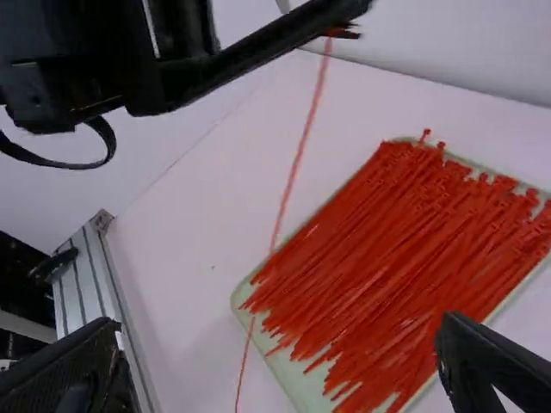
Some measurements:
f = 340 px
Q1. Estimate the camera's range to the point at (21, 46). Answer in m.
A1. about 0.084 m

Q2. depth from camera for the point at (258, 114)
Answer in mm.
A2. about 769 mm

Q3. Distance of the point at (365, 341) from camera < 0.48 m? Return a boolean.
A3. true

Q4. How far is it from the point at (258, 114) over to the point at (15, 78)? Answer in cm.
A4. about 71.1 cm

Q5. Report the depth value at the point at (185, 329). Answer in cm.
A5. about 51.5 cm

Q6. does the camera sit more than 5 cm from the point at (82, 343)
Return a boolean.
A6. true

